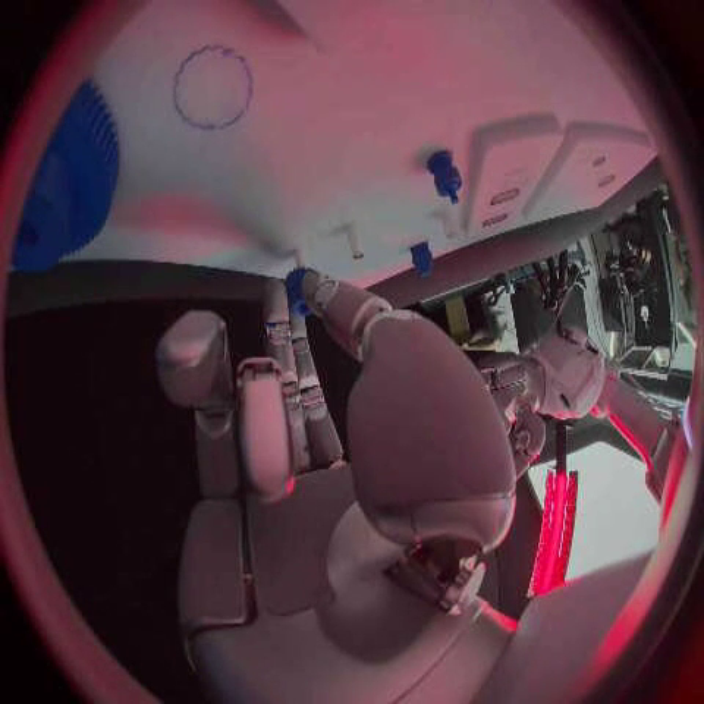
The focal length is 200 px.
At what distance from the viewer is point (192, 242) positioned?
0.085 metres

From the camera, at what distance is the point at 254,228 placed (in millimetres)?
98

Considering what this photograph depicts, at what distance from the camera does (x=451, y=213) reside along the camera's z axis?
0.434 feet

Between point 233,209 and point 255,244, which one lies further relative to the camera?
point 255,244

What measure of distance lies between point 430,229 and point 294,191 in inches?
5.00

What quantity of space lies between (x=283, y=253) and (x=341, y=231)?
44mm

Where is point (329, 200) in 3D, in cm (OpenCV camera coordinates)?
(-1.0, -6.8, 9.7)

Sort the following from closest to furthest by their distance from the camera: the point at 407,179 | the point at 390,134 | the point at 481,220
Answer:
the point at 390,134
the point at 407,179
the point at 481,220

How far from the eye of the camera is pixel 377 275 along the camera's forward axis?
0.806ft

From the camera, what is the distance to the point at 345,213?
113mm

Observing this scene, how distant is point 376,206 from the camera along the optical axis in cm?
11.2

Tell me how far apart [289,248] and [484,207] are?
0.150m

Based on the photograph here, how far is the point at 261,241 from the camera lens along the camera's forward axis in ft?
0.369

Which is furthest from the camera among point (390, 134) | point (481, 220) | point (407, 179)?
point (481, 220)

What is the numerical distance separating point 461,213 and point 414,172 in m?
0.077

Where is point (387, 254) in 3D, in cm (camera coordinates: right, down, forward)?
(4.2, -8.0, 19.0)

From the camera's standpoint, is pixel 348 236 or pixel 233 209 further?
pixel 348 236

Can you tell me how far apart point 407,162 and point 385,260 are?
0.125 m

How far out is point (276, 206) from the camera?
0.088 metres

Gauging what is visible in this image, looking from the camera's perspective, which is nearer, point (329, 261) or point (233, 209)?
point (233, 209)

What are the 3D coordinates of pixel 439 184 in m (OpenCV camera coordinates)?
(0.047, -0.069, 0.080)

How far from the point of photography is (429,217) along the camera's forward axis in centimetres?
13.6
